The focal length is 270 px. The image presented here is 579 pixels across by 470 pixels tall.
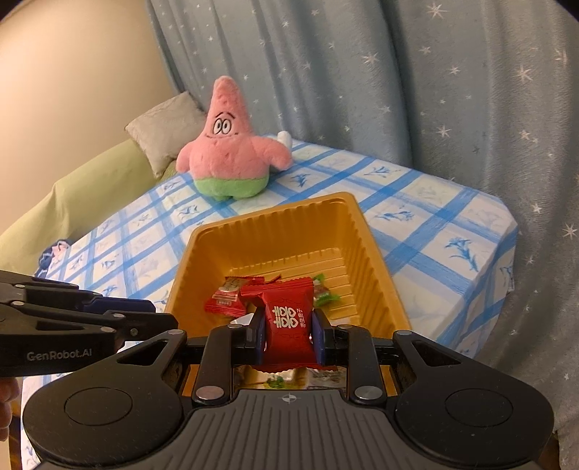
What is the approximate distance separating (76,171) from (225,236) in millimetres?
1467

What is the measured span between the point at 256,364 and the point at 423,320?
206 mm

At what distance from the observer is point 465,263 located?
0.274m

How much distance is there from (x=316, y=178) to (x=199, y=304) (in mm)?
351

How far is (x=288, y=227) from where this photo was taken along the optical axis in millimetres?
342

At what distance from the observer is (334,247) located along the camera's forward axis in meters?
0.349

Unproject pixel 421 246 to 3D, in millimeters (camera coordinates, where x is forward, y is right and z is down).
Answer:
(316, 169, -5)

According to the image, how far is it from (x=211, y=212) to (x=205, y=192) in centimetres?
4.4

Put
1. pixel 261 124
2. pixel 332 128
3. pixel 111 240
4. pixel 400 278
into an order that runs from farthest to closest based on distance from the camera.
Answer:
pixel 261 124
pixel 332 128
pixel 111 240
pixel 400 278

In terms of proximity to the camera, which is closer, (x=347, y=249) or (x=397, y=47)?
(x=347, y=249)

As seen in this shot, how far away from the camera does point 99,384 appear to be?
1.97 inches

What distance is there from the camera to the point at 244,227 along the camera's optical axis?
1.124ft

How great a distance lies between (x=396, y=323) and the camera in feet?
0.574

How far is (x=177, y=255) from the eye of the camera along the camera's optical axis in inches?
17.25

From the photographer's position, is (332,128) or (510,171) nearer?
(510,171)

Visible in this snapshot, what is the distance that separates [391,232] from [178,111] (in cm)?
142.0

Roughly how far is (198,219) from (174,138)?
993 millimetres

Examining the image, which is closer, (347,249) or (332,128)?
(347,249)

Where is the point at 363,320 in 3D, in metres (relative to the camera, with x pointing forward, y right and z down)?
(0.248, 0.071, 0.067)

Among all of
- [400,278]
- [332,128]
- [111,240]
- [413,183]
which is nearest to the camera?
[400,278]

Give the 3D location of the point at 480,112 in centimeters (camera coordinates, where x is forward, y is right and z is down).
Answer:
(34.3, 34.0, -24.3)

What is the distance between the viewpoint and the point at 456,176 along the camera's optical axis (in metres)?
0.473

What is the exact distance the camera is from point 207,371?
66mm
